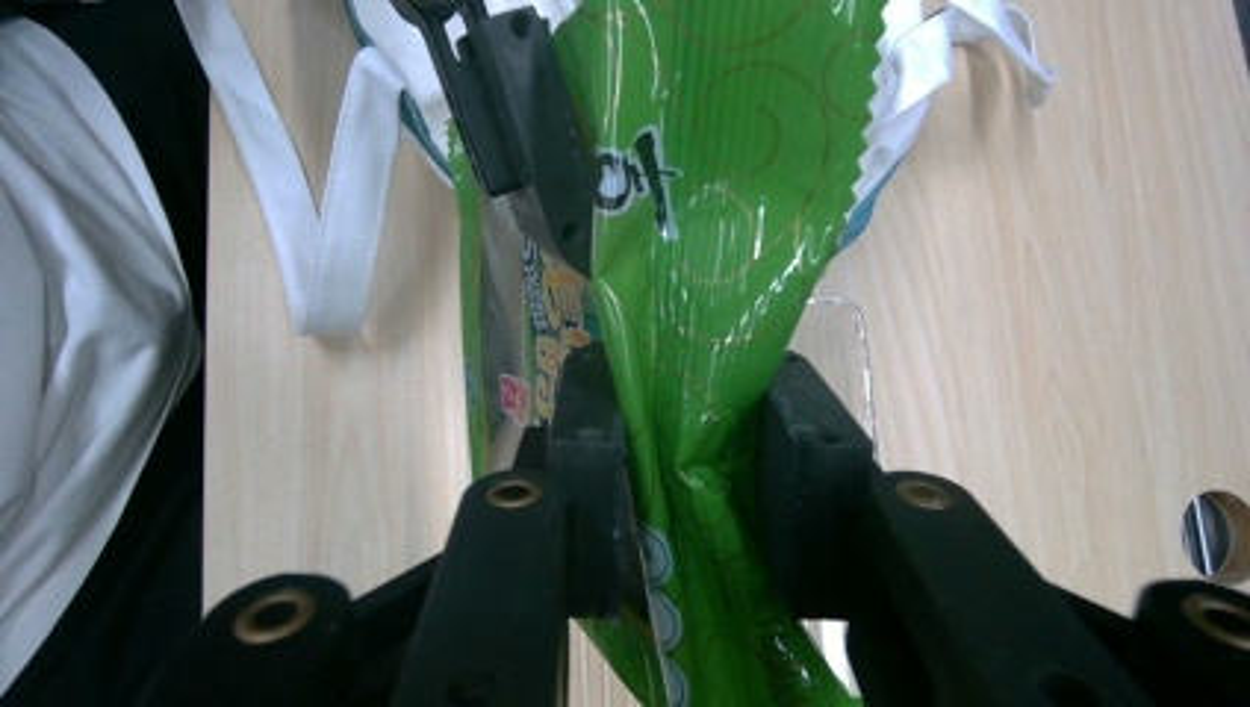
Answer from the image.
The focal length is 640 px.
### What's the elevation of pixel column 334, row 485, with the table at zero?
Its height is 0 mm.

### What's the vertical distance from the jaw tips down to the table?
The tips are 204 mm up.

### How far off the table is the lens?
The camera is at 314 mm.

